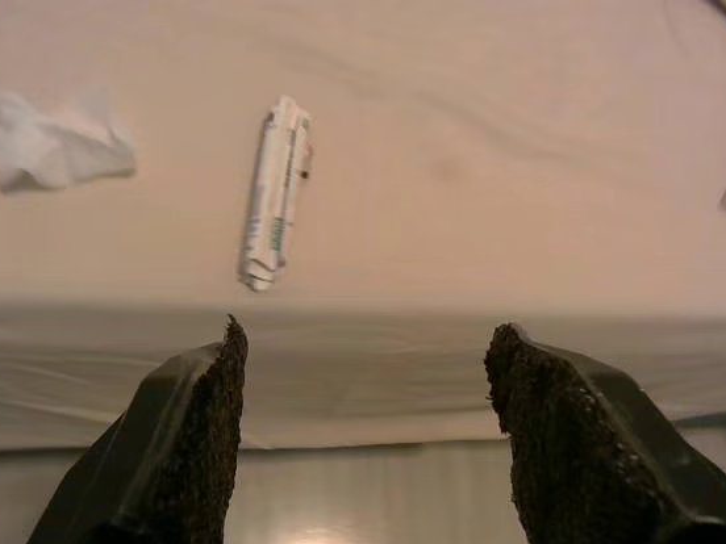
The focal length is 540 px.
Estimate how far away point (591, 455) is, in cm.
7.0
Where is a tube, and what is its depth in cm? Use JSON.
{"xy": [275, 191], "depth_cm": 35.8}
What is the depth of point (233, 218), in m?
0.345
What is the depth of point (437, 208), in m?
0.384
